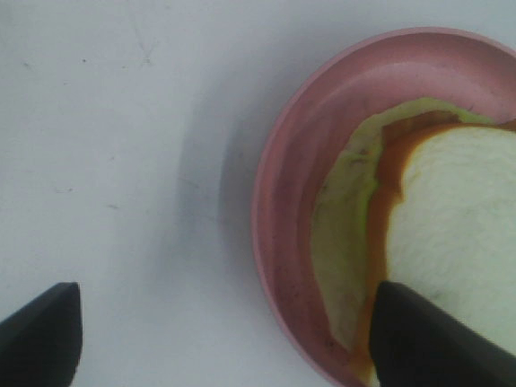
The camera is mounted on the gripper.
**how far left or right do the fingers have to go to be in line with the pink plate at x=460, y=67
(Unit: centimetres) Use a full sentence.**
To line the gripper up with the pink plate at x=460, y=67, it needs to move 13.6 cm to the right.

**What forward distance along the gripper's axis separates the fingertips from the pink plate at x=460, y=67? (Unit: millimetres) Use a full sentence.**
The approach-axis offset between the TCP and the pink plate at x=460, y=67 is 165 mm.

